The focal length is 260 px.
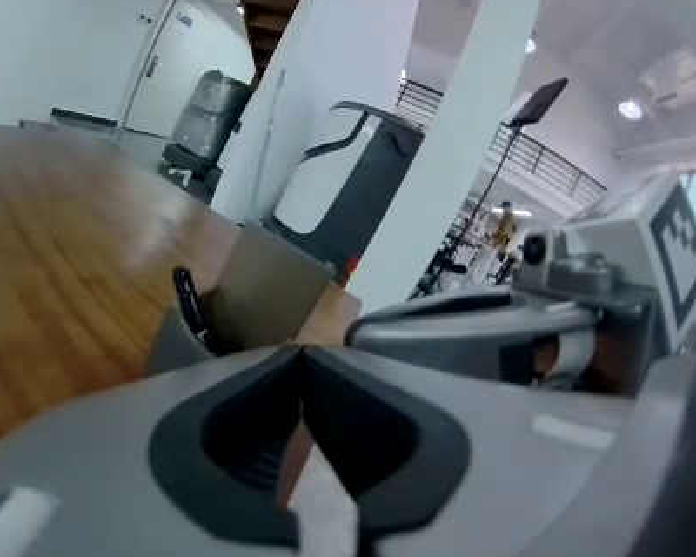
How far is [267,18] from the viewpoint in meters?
1.680

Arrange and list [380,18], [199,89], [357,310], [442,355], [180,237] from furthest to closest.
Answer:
[199,89]
[380,18]
[357,310]
[180,237]
[442,355]

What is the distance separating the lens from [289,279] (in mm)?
194

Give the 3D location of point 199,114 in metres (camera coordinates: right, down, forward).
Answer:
(-1.323, -1.467, 1.807)

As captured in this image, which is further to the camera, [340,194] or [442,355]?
[340,194]

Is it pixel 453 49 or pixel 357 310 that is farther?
pixel 453 49

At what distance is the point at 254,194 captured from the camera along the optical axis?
115.6 centimetres

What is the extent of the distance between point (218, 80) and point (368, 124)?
1.649 m

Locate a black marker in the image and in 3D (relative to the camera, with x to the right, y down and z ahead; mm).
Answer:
(188, 307), at (-111, 25, 167)

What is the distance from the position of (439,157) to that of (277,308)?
813mm

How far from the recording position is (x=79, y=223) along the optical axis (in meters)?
0.259

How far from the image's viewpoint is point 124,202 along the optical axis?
1.239ft

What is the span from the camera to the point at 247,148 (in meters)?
1.084

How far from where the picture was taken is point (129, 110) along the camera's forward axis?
7.021ft

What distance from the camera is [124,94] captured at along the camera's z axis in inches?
76.27

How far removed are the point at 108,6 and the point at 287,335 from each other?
3739 millimetres

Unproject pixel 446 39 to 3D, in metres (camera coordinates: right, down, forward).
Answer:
(1.857, -3.749, 3.194)

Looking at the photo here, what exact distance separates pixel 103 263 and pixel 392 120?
131.9 cm
